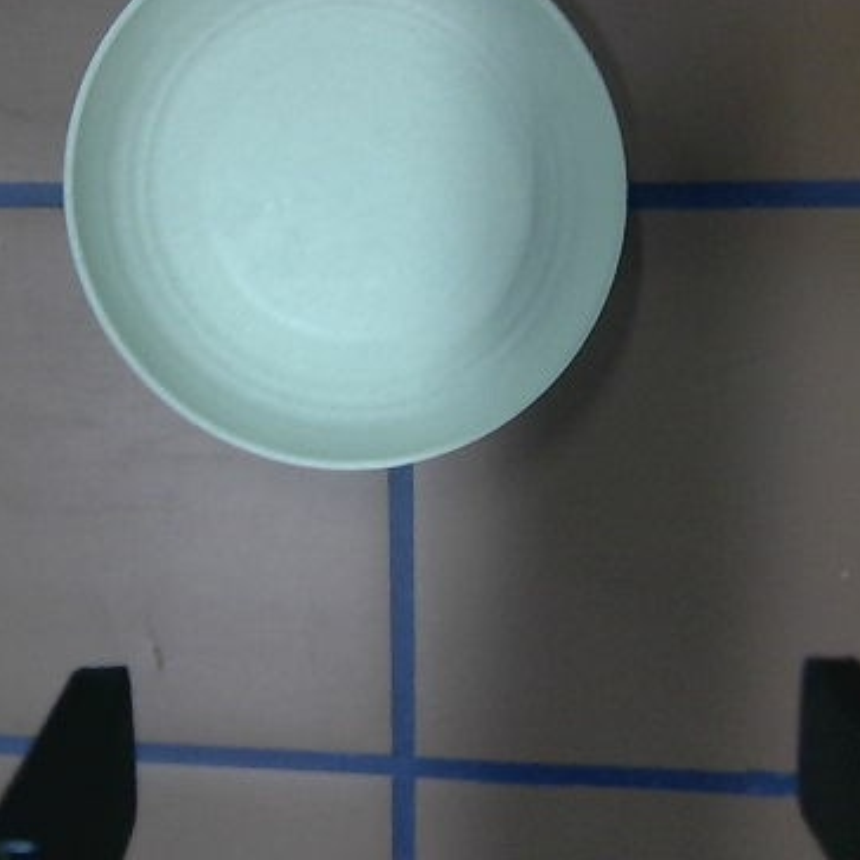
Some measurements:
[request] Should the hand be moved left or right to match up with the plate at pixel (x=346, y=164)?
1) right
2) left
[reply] 2) left
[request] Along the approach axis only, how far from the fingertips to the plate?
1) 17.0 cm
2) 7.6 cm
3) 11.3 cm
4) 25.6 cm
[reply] 4) 25.6 cm
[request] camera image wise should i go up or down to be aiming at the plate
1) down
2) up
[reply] 2) up
